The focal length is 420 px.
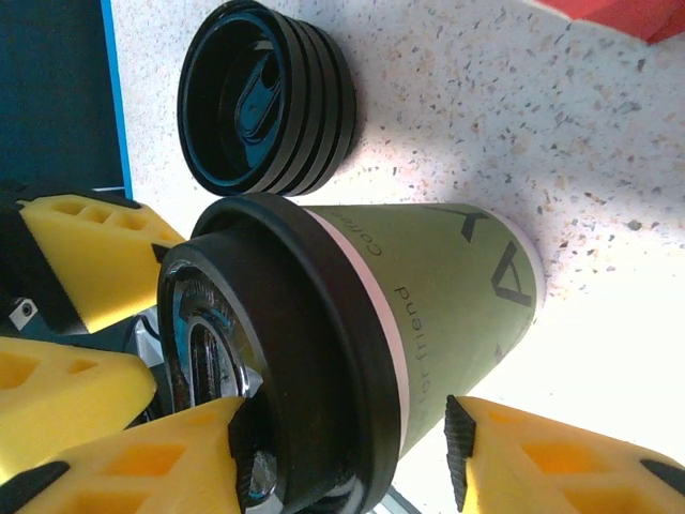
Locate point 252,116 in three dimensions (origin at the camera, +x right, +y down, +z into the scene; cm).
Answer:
(-4.7, -7.4, 21.2)

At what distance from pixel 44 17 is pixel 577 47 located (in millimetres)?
613

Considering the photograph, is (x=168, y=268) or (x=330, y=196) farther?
(x=330, y=196)

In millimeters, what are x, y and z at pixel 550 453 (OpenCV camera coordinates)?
(35, 32, 70)

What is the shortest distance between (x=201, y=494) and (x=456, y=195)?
0.152m

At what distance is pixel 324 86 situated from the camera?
0.610 feet

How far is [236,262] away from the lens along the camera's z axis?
0.087 meters

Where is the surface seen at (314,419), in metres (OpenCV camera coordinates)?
(-0.006, 0.030, 0.080)

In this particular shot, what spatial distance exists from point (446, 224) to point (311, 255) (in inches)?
2.32

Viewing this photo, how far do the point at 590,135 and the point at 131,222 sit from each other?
0.551ft

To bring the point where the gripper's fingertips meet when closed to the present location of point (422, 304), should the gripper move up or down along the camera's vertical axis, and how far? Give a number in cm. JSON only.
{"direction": "up", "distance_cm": 2.4}

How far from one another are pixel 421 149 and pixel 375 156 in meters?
0.029

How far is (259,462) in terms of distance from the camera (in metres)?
0.089

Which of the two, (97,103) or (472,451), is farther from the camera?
(97,103)

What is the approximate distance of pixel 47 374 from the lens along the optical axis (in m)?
0.100

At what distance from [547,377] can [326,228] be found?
12.3 centimetres

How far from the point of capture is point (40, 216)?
14.4 cm

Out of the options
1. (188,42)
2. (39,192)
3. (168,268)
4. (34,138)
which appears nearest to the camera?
(168,268)

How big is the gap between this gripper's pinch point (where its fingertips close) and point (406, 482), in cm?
18.2

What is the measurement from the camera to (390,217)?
117 mm

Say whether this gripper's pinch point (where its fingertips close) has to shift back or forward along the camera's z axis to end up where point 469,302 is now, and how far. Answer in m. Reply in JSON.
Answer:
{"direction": "forward", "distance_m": 0.020}

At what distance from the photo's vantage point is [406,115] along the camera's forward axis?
0.633 ft

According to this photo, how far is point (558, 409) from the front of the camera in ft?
0.541

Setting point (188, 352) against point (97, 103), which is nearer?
point (188, 352)

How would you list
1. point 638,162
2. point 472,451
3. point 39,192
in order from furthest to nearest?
1. point 39,192
2. point 638,162
3. point 472,451

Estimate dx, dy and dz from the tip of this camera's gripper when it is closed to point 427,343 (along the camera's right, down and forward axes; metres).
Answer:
(0.018, -0.016, 0.004)

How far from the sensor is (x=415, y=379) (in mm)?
92
